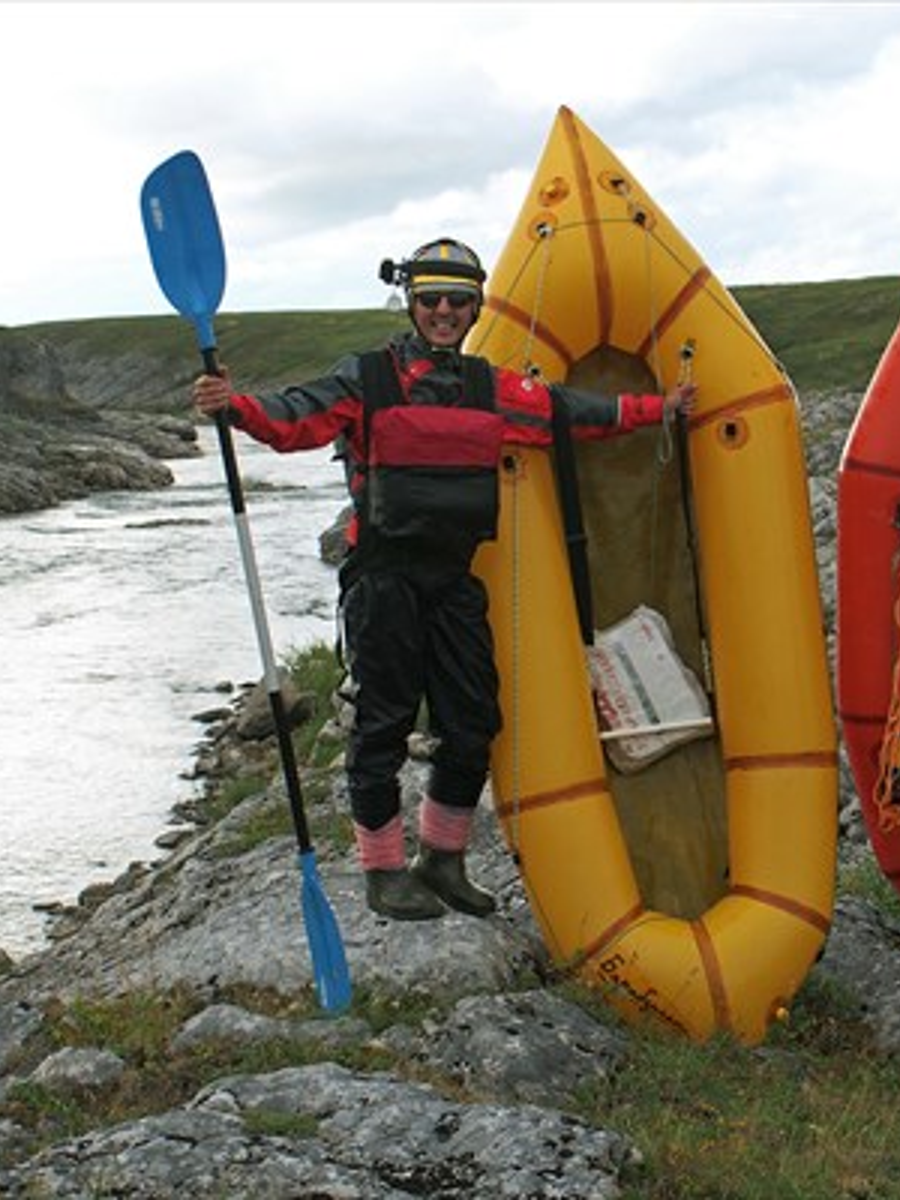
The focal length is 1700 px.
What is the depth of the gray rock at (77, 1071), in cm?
568.4
